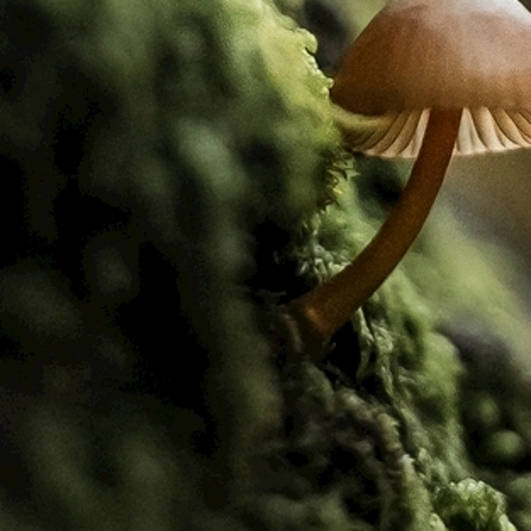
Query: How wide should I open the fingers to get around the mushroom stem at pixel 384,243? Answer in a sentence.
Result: That'd be about 0.3 centimeters.
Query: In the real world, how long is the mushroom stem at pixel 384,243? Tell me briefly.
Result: Maybe 2.2 centimeters.
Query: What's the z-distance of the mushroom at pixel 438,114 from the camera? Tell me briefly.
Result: About 13.6 centimeters.
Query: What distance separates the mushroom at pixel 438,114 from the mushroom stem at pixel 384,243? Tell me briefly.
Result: Somewhere around 1.4 centimeters.
